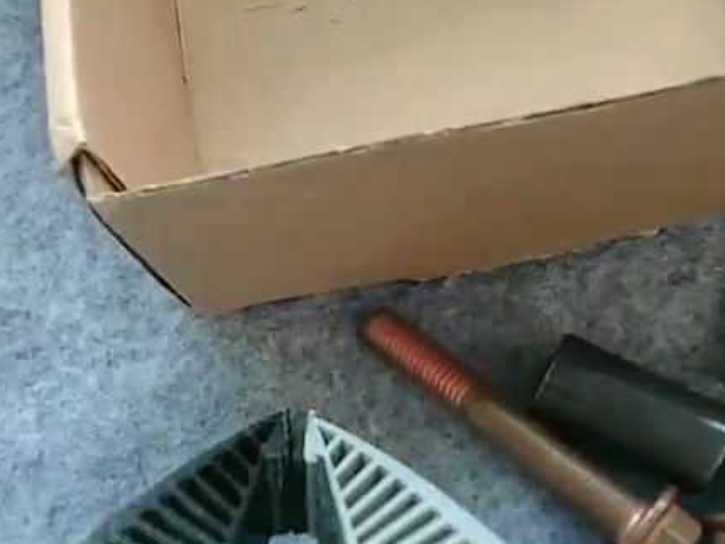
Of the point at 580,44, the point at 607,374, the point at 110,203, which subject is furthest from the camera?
the point at 580,44

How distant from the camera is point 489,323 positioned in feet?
0.518

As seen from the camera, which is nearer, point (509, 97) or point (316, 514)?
point (316, 514)

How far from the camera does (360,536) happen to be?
0.093m

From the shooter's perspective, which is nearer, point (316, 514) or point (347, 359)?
point (316, 514)

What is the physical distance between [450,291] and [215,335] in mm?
51

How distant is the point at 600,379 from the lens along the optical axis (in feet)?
0.456

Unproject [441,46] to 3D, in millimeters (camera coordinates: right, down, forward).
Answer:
(18, -51, 179)

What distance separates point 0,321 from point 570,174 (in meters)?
0.124

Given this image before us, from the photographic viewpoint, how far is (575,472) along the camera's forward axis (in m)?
0.137

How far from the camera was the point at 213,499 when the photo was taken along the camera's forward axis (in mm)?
99

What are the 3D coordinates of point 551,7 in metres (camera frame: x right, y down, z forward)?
(0.043, -0.060, 0.180)

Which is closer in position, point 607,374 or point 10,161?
point 607,374

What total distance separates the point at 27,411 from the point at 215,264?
0.062 metres

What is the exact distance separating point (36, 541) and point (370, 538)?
3.50 inches

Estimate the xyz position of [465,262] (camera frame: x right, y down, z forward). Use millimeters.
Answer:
(20, -2, 154)

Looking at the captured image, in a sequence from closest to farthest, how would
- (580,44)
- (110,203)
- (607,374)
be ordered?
(110,203) < (607,374) < (580,44)

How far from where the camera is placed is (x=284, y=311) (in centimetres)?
16.3

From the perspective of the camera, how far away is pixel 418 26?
0.595ft

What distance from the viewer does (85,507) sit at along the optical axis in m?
0.150

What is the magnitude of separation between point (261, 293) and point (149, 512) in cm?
6.0

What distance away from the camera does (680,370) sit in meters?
0.153

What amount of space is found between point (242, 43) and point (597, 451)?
12.0 centimetres
